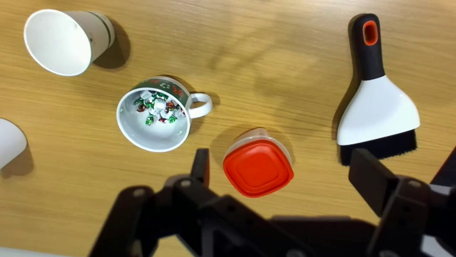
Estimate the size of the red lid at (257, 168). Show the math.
True span ~ 11.3 cm
Edge pixels: (231, 182), (284, 155)
Apparent span = sqrt((284 - 231)**2 + (182 - 155)**2) = 59 px
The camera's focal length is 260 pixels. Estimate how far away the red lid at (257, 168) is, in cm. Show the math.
Distance from the camera = focal length * true span / apparent span = 260 * 11.3 / 59 = 49.8 cm
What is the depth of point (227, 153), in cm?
47.6
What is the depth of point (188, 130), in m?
0.432
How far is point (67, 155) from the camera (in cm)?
57.9
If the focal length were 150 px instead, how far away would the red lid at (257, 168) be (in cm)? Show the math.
Distance from the camera = focal length * true span / apparent span = 150 * 11.3 / 59 = 28.7 cm
